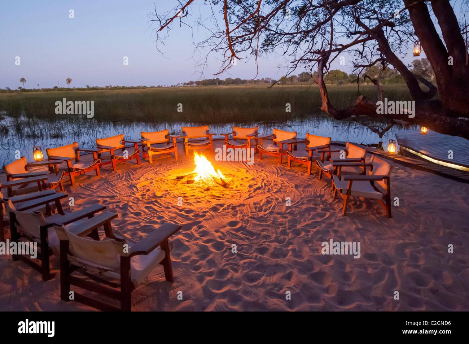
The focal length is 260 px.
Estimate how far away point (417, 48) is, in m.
3.756
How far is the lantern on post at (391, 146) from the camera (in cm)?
660.9
